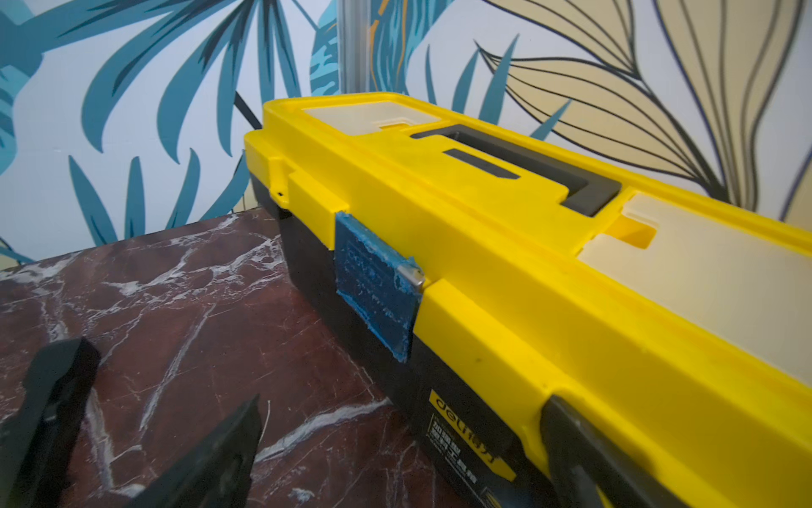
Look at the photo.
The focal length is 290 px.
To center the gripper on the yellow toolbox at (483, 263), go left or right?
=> right
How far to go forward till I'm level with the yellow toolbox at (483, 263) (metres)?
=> 0.023
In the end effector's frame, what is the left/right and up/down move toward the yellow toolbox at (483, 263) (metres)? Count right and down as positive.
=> [0.028, -0.040]
